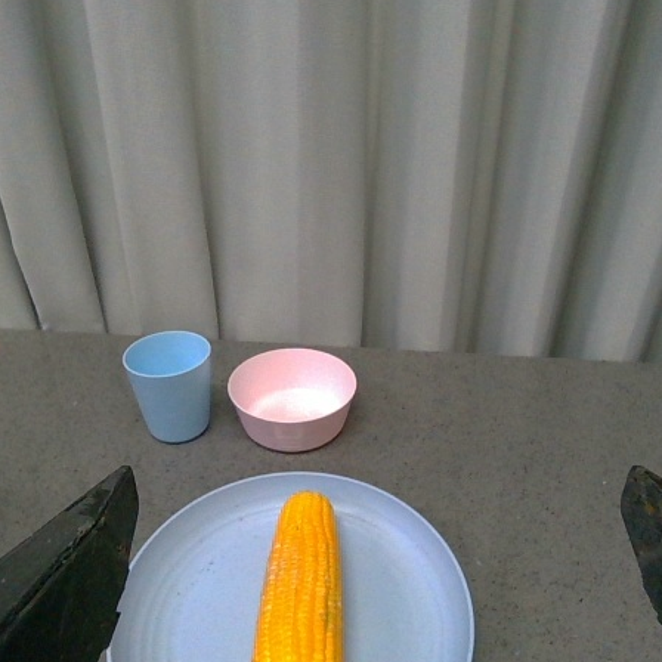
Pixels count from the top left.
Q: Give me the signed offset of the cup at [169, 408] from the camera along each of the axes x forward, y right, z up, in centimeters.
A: (52.4, -13.4, -5.3)
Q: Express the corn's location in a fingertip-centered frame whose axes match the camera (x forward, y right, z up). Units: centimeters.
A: (21.7, -2.0, -14.1)
